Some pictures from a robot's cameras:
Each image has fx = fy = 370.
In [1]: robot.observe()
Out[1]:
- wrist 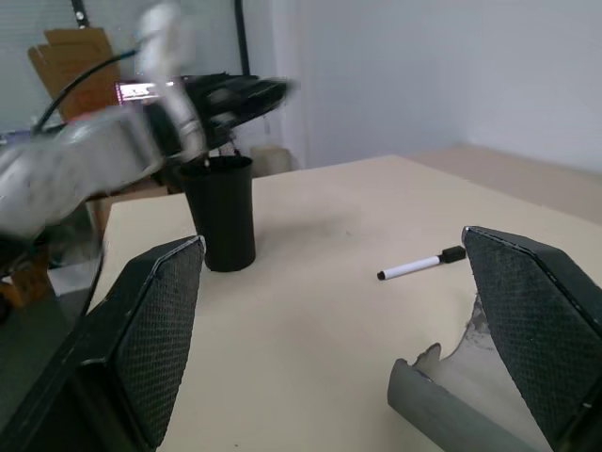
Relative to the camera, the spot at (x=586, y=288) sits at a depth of 6.5 cm.
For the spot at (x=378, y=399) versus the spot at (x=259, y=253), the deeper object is the spot at (x=259, y=253).
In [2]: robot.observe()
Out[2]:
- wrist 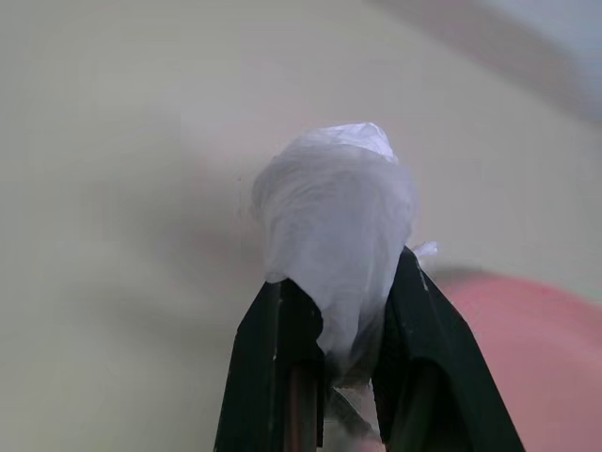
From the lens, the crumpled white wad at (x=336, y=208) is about 6.6 cm away.
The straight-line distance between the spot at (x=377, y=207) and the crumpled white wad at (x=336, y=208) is 0.8 cm.
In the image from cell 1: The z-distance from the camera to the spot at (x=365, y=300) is 34.5 cm.
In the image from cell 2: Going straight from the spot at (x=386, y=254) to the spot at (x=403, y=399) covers 2.4 cm.
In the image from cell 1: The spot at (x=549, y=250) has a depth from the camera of 7.4 cm.
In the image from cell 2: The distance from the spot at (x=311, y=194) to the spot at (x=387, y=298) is 2.3 cm.
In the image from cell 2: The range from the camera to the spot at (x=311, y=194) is 6.9 cm.
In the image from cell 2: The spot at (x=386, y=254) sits 6.5 cm from the camera.
